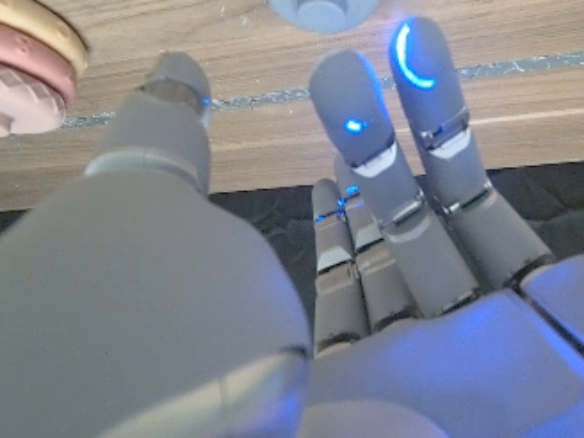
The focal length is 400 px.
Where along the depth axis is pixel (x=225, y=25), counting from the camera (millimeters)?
270 mm.

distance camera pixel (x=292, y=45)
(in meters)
0.281 m.

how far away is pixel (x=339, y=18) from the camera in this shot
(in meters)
0.211 m.

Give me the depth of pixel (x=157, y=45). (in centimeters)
29.6 cm.

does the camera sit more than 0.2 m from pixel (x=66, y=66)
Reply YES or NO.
YES.

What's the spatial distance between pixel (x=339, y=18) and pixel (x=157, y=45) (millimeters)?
139 mm.

